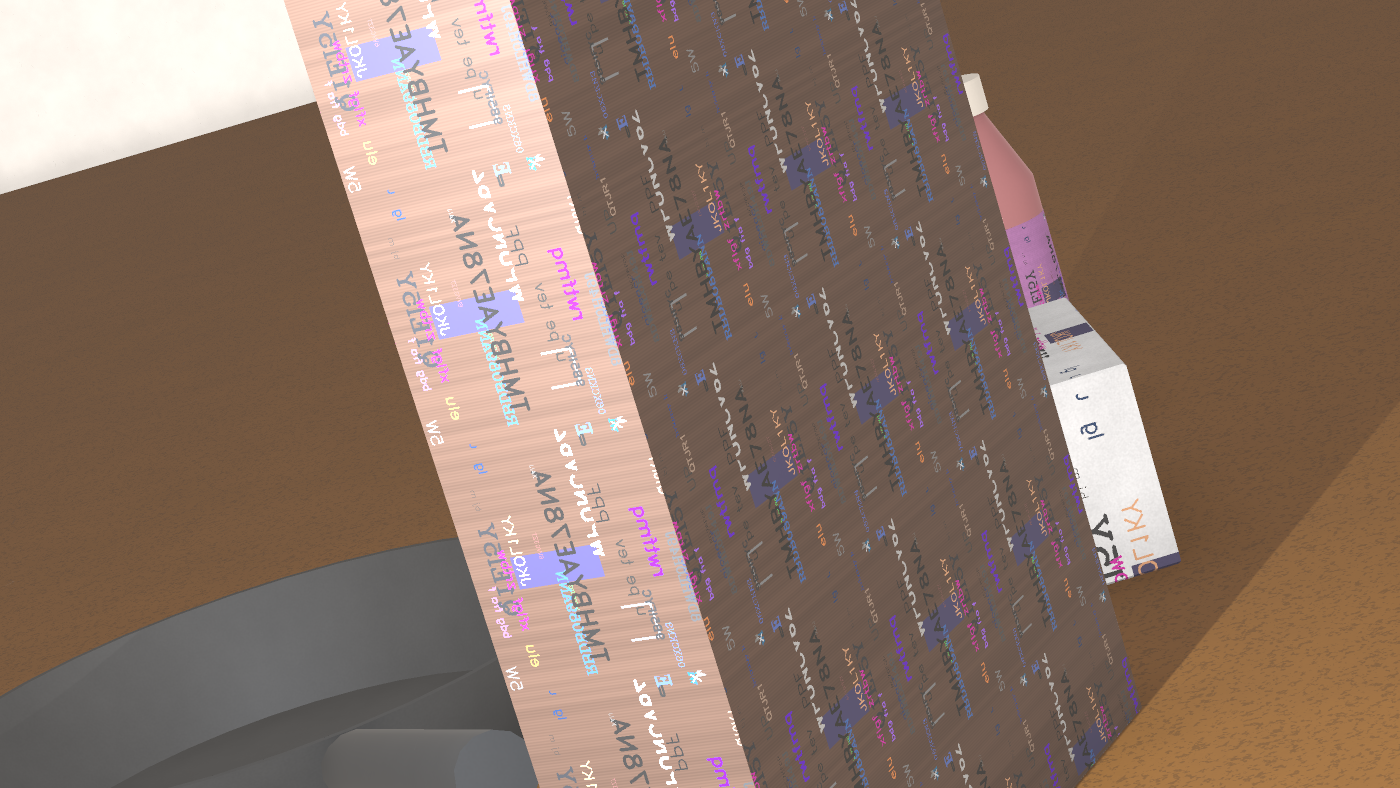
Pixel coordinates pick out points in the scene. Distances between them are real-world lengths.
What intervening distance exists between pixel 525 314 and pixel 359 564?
48.6 centimetres

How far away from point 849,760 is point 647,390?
111 mm

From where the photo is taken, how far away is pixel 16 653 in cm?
144.2

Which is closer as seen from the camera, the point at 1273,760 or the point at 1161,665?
the point at 1273,760

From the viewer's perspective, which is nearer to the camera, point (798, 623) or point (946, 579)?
point (798, 623)

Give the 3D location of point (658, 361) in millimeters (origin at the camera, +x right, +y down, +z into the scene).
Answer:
(-9, -7, 740)

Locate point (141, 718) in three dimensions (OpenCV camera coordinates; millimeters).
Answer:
(-198, 115, 1185)

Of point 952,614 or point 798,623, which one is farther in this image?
point 952,614

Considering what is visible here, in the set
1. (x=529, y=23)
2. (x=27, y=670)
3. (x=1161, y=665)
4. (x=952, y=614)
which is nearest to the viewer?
(x=529, y=23)

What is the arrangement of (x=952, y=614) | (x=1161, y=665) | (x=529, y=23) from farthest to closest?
1. (x=1161, y=665)
2. (x=952, y=614)
3. (x=529, y=23)

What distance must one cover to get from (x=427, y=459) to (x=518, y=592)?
2.728 feet

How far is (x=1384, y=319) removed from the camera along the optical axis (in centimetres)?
129.1

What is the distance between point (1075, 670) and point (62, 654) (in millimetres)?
633

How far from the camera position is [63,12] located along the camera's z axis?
380.1cm

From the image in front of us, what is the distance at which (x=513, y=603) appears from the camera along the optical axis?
0.761 metres

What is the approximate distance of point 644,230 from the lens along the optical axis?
2.442 feet

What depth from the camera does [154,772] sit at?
1.168 metres

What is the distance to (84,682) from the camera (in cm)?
118.4

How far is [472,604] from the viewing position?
118.0 cm

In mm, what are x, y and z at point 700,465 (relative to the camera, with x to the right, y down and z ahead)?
(0, 16, 749)

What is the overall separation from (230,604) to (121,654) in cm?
4.3

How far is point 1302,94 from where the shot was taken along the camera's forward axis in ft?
6.067

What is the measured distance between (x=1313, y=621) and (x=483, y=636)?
328 millimetres
